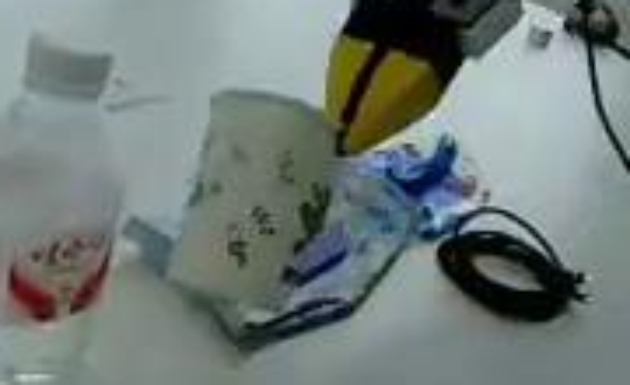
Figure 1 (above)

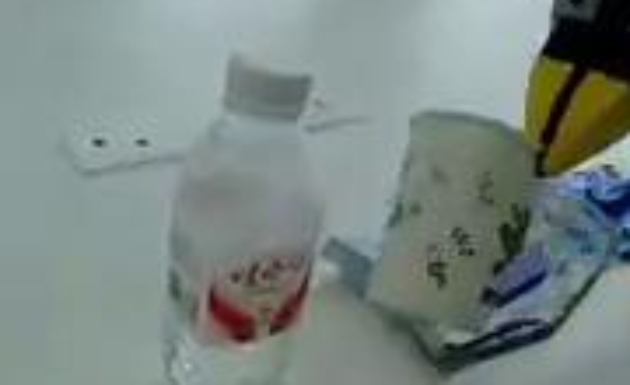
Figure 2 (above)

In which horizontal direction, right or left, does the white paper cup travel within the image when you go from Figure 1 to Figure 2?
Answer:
Right
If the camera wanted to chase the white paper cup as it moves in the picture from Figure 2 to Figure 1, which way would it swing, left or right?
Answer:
Left
